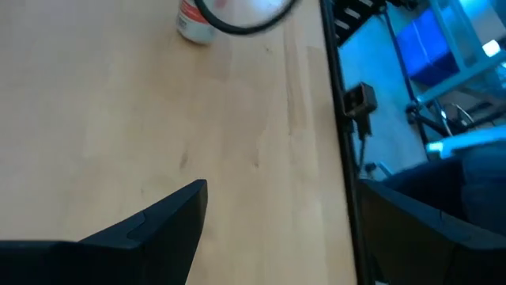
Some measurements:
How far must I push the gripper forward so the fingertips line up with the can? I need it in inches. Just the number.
10.6
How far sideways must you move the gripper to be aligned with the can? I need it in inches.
left: 3.5
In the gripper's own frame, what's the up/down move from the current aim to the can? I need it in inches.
up: 3.3
